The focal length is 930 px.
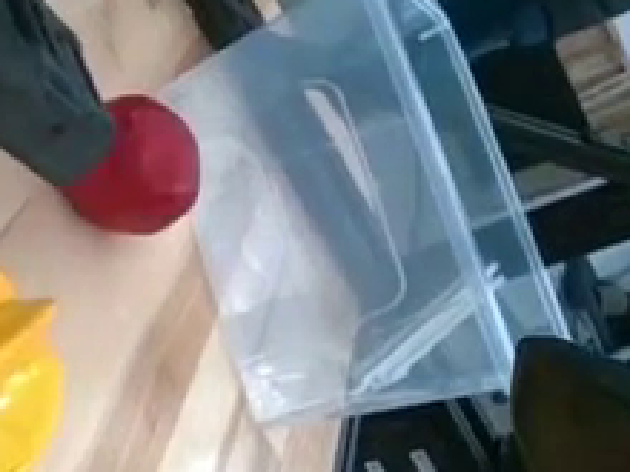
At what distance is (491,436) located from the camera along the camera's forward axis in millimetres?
841

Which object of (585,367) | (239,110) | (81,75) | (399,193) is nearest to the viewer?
(585,367)

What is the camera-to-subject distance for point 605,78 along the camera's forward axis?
4044 millimetres

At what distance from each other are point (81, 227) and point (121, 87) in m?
0.118

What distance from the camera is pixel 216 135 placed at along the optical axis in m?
0.539

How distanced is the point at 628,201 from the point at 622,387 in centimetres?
60.5

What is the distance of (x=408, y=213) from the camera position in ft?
1.553

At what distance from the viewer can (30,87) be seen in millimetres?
183

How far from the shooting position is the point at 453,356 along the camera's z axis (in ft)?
1.528

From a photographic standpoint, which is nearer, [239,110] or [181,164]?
[181,164]

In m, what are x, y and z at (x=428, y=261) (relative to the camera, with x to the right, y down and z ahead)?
(0.052, 0.012, 0.468)

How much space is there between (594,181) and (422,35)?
164mm

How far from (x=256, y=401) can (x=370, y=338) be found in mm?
83

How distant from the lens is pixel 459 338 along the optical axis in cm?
46.2

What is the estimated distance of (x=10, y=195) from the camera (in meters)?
0.391

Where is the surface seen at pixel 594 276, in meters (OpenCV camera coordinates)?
(1.064, 0.154, 3.872)

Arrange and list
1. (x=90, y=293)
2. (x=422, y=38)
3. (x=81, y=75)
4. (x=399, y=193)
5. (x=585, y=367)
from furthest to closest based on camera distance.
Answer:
1. (x=422, y=38)
2. (x=399, y=193)
3. (x=90, y=293)
4. (x=81, y=75)
5. (x=585, y=367)

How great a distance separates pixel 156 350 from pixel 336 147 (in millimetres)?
142

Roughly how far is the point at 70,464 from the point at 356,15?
264mm

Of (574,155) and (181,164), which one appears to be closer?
(181,164)

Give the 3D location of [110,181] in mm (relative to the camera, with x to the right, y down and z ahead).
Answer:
(-94, -25, 417)

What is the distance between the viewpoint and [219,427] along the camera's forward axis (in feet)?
1.601

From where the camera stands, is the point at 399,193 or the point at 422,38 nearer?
the point at 399,193
